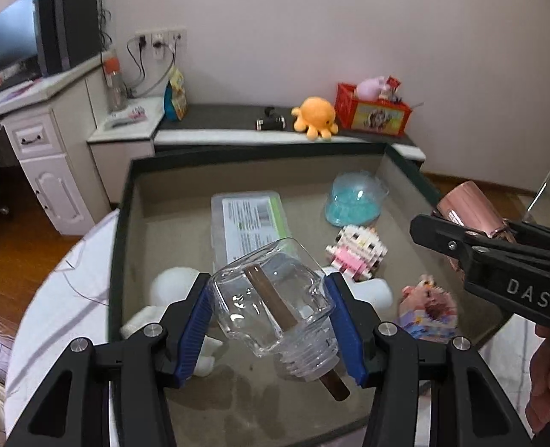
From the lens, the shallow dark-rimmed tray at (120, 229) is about 160 millimeters away.
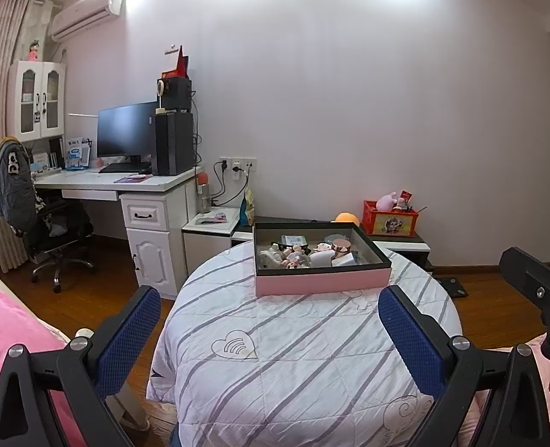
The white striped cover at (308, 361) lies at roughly 339 millimeters from the camera.
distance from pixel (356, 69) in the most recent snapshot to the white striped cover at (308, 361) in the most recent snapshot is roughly 1652 millimeters
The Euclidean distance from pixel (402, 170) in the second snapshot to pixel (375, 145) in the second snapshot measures 255 millimeters.
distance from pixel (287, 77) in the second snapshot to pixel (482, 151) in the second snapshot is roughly 1532 millimeters
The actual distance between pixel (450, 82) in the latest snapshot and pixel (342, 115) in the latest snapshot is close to 888 millimeters.
